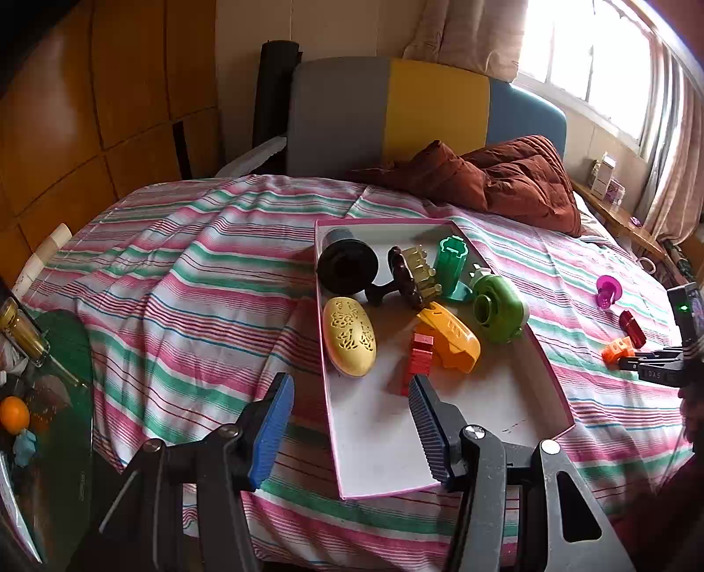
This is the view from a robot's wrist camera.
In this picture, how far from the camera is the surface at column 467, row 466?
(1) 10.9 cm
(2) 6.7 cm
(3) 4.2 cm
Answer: (2) 6.7 cm
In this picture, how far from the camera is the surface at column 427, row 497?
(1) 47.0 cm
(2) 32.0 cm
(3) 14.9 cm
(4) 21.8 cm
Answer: (3) 14.9 cm
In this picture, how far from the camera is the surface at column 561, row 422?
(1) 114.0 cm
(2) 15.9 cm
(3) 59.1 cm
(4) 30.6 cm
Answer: (2) 15.9 cm
